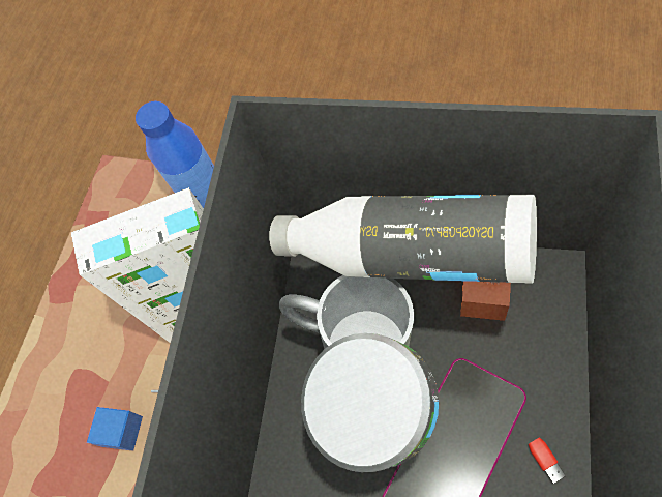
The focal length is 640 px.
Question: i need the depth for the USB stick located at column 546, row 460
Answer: ~526 millimetres

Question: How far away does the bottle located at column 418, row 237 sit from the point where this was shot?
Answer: ~407 millimetres

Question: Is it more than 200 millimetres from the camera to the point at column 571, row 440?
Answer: Yes

